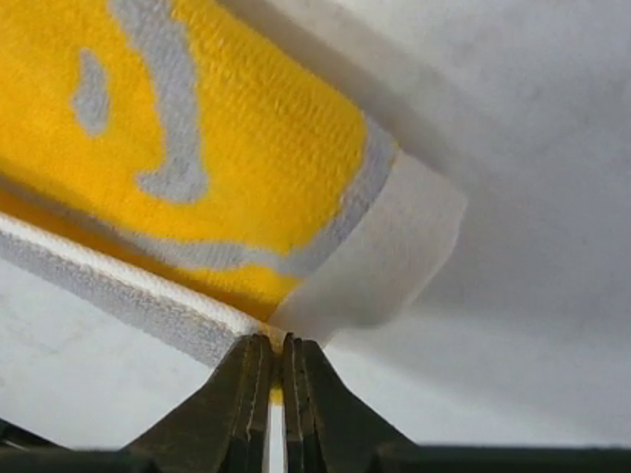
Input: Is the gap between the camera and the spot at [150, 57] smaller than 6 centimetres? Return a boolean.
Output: false
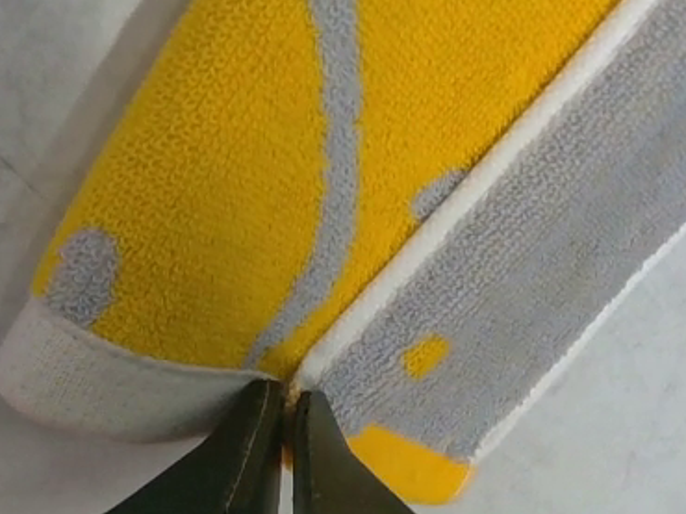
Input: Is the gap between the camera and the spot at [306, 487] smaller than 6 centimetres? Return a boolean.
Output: false
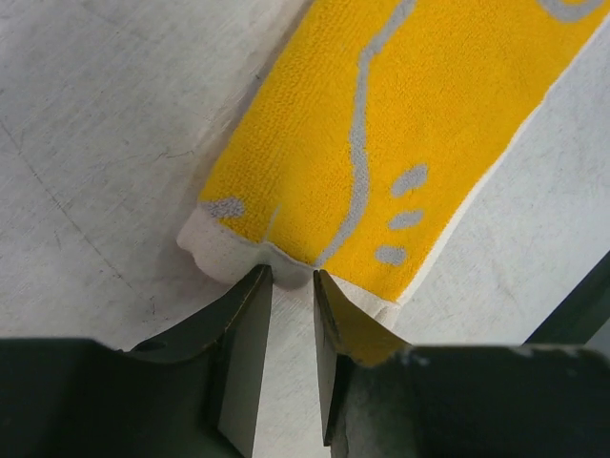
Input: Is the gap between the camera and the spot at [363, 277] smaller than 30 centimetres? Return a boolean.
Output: true
